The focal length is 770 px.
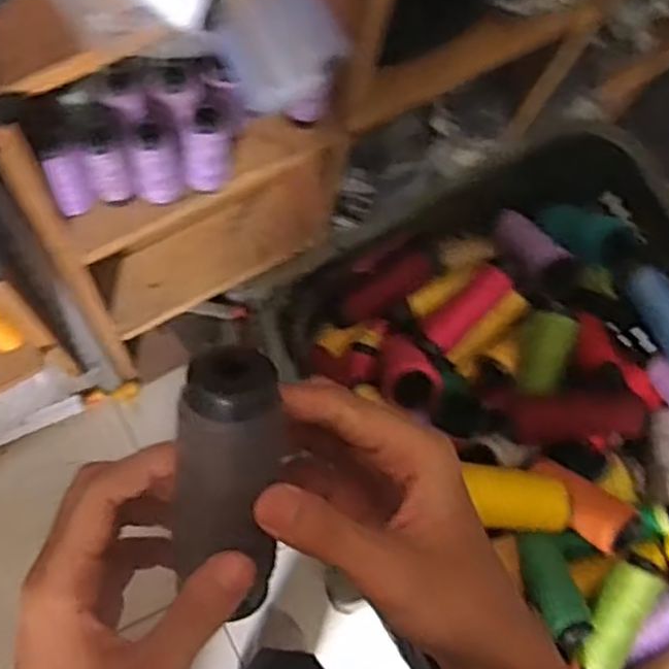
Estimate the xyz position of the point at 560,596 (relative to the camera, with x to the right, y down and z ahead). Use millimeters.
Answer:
(196, 236, 687)

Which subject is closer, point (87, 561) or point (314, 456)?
point (87, 561)

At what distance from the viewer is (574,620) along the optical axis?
66.8 centimetres

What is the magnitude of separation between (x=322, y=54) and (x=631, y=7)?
0.42 m

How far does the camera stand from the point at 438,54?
88.9 cm

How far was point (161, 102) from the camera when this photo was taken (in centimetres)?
74.1

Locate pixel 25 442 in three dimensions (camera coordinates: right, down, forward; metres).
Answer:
(-0.562, 0.200, 1.318)

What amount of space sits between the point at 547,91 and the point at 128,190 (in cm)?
63.0

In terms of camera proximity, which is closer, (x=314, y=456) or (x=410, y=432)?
(x=410, y=432)

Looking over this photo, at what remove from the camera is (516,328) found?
0.80 meters

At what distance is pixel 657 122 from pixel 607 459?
3.961 feet

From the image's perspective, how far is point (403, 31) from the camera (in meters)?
0.86

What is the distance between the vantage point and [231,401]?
0.809 feet

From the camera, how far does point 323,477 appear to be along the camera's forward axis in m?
0.33

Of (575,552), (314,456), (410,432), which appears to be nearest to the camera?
(410,432)

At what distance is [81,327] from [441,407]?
27.42 inches

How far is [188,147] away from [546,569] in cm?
52.7

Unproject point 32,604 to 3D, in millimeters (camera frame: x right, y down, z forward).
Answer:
(-107, 96, 251)

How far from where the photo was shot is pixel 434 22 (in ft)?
2.85

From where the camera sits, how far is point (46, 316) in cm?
105.4

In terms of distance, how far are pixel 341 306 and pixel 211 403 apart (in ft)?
1.70

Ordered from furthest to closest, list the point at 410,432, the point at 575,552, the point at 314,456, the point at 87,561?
1. the point at 575,552
2. the point at 314,456
3. the point at 410,432
4. the point at 87,561

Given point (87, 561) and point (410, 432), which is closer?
point (87, 561)
